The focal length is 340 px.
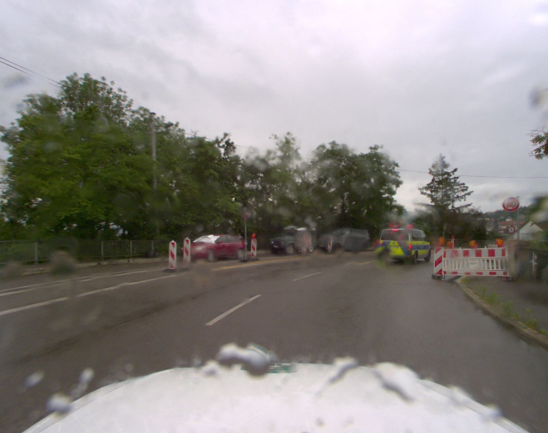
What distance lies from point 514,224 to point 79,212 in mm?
21847

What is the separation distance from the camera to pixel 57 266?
13.8 metres

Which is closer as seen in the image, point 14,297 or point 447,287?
point 14,297

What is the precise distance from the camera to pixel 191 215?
21842 millimetres

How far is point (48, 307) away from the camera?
6.82 m

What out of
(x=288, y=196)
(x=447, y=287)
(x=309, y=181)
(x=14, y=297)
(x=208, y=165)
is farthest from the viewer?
(x=309, y=181)

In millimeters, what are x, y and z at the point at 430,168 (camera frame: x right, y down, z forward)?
(21580, -6524, 48397)

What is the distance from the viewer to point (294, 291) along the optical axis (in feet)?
29.8

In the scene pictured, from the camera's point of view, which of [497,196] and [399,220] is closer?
[497,196]

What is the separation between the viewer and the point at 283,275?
1312cm

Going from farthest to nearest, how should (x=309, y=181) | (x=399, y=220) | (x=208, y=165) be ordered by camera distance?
(x=399, y=220)
(x=309, y=181)
(x=208, y=165)

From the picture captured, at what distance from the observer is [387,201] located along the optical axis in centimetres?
3813

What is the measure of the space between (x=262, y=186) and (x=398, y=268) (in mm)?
17930

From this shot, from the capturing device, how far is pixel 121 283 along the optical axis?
991 cm

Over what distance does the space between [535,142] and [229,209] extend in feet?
61.2

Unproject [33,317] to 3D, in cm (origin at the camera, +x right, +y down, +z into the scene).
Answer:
(-448, 185, 608)

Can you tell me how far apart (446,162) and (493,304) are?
46068 millimetres

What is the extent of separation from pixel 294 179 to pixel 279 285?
64.2 ft

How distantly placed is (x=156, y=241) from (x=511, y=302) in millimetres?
18743

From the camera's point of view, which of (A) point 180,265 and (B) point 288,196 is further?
(B) point 288,196

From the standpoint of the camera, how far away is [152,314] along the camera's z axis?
6.32 meters

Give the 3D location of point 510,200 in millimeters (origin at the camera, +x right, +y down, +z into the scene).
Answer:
(9870, -631, 14639)

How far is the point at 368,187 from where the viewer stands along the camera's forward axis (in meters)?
33.0
